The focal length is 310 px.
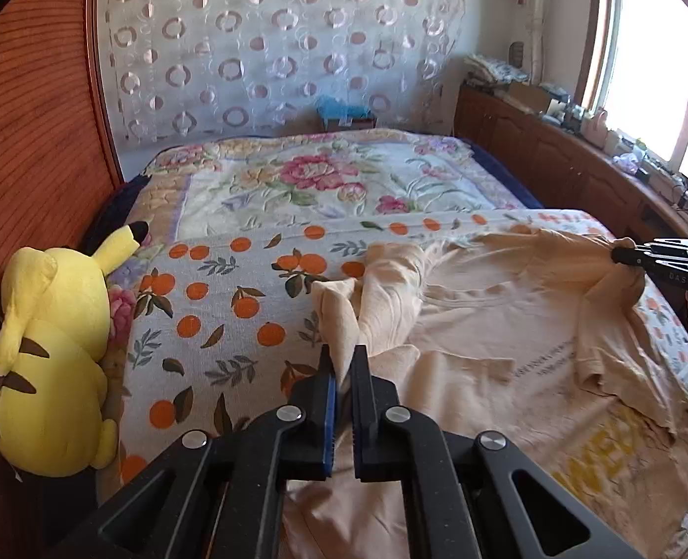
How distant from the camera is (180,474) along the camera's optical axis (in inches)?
1.99

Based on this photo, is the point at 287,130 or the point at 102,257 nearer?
the point at 102,257

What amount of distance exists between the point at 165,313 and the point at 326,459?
20.2 cm

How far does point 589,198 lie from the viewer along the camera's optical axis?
1.075m

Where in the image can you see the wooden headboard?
(20, 146)

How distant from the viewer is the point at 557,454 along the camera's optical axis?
14.8cm

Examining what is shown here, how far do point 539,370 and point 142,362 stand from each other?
0.974 feet

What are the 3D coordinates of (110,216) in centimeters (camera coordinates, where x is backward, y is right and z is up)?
(-63.5, -62.8, 17.1)

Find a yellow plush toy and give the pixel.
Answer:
[50, 349]

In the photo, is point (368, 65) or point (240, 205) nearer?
point (240, 205)

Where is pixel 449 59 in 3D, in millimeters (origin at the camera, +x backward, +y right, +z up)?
(-1552, 694, 1453)

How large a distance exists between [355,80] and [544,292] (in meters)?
1.827

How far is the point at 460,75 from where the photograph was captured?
1.651 meters

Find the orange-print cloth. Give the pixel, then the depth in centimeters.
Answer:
(213, 304), 22.4 centimeters

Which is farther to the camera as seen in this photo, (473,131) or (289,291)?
(473,131)

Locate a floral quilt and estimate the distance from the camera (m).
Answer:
[322,176], 0.935 m

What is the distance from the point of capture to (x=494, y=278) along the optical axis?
0.264 meters

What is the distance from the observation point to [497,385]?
0.609 feet

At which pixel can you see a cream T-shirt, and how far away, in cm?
[501, 334], 21.9 cm

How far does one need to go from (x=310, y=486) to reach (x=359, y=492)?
26 millimetres

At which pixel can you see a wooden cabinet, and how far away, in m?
(575,166), 1.110 m

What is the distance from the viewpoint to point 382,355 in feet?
0.599

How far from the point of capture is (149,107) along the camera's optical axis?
51.94 inches
